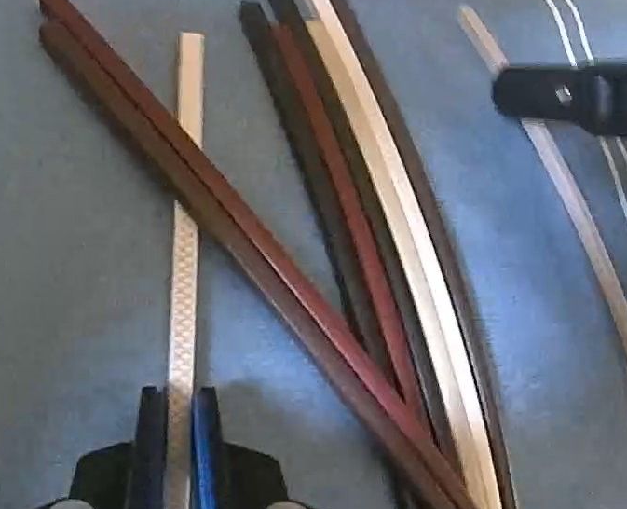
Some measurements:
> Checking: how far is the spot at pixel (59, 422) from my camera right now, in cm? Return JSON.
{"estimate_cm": 11.9}
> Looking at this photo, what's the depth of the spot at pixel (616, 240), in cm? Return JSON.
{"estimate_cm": 20.8}
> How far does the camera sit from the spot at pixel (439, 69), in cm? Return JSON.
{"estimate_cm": 21.1}
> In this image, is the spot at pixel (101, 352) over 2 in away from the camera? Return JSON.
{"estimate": true}
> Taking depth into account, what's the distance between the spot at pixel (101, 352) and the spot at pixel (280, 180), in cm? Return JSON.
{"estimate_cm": 7.2}
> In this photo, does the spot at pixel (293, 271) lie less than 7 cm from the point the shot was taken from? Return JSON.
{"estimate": false}
